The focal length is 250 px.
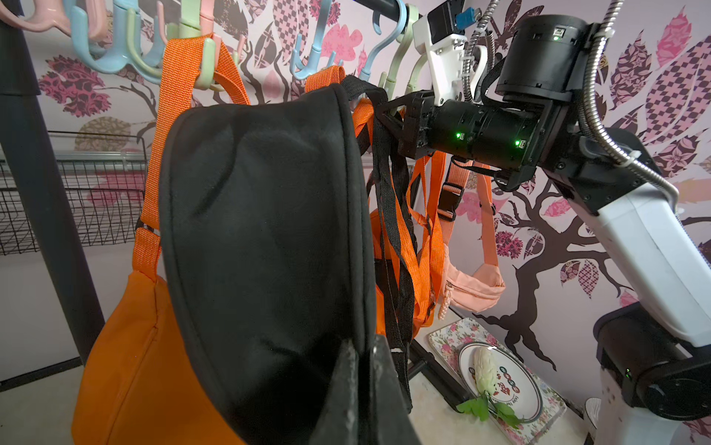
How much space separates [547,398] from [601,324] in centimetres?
42.0

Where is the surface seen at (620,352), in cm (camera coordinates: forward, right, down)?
(30.7, 32.4, 16.1)

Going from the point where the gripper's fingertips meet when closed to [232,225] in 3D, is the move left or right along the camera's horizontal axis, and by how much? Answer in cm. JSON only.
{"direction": "left", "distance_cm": 5.2}

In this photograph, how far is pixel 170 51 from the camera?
16.7 centimetres

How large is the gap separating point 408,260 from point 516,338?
728mm

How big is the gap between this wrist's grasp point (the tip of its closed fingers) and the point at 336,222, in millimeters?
48

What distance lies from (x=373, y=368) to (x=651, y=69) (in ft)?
2.765

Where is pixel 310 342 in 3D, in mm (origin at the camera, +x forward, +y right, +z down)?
(101, -19, 49)

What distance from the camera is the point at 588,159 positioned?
0.211 m

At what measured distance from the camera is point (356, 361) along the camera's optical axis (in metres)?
0.082

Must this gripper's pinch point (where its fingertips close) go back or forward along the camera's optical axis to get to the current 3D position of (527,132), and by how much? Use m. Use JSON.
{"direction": "forward", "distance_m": 0.126}

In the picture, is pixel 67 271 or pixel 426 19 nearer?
pixel 67 271

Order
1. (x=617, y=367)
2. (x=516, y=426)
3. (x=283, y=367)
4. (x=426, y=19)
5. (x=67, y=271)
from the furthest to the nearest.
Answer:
1. (x=516, y=426)
2. (x=617, y=367)
3. (x=426, y=19)
4. (x=67, y=271)
5. (x=283, y=367)

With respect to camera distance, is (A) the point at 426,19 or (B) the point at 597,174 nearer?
(B) the point at 597,174

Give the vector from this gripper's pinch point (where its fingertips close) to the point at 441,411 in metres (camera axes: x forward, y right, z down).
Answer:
(0.461, 0.186, 0.365)

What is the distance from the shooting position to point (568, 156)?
0.219 metres

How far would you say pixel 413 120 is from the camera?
27.6 centimetres

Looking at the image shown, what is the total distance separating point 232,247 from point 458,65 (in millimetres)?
282

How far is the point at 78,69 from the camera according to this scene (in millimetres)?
412

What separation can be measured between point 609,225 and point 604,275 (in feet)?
1.892

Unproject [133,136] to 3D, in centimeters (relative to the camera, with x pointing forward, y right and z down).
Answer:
(48.6, -44.1, -14.2)

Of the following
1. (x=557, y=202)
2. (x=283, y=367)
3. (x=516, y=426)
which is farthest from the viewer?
(x=557, y=202)

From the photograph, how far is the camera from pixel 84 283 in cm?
21.3

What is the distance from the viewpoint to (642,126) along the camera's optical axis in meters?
0.549

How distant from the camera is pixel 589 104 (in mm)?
205

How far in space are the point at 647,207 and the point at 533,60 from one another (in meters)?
0.153

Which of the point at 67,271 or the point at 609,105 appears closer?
the point at 67,271
